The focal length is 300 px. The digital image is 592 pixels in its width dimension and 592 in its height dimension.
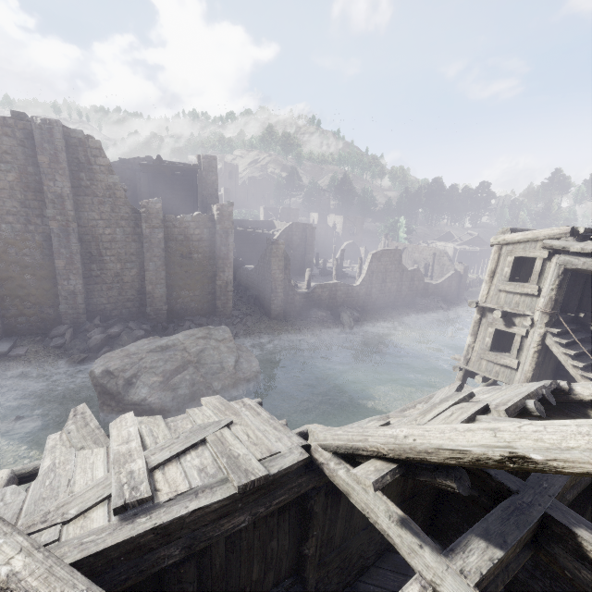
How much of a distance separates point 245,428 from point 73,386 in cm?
1523

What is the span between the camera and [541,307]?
33.1 ft

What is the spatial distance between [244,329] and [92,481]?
20320mm

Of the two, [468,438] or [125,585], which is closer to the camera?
[468,438]

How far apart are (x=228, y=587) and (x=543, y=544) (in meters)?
4.97

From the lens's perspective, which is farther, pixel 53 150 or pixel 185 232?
pixel 185 232

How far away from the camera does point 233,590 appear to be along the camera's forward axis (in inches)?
198

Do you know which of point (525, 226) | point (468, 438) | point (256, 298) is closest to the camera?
point (468, 438)

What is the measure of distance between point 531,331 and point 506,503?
8.19 meters

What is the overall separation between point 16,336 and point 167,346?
11.2m

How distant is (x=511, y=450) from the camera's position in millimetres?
2754

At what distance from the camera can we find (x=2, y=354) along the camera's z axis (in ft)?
55.2

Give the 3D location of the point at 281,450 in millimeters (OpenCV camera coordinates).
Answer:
(-250, 2701, 5160)

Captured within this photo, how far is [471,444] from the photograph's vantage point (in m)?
3.08

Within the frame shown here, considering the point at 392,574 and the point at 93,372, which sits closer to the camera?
the point at 392,574

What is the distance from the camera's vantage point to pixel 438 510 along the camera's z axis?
8.91m

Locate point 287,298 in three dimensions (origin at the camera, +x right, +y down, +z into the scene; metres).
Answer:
(-0.83, 0.22, 27.88)

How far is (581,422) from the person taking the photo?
8.16ft

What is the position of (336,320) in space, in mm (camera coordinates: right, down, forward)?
(4014, 2446, 29531)

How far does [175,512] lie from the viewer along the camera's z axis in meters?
3.98

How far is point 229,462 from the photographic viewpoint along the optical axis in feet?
15.6

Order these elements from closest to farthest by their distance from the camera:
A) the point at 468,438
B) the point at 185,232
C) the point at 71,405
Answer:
1. the point at 468,438
2. the point at 71,405
3. the point at 185,232

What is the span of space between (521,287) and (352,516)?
31.8ft
